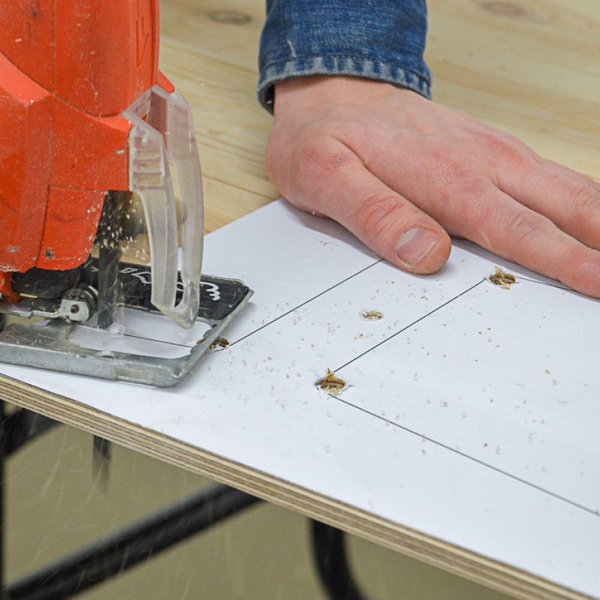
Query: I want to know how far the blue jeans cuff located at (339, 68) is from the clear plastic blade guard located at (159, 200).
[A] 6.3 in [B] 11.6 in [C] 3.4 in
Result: [B] 11.6 in
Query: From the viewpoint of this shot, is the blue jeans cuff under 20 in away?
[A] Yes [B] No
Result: [B] No
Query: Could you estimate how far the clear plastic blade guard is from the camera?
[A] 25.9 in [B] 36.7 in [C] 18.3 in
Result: [A] 25.9 in
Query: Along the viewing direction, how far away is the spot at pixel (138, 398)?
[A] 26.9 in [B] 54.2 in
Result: [A] 26.9 in
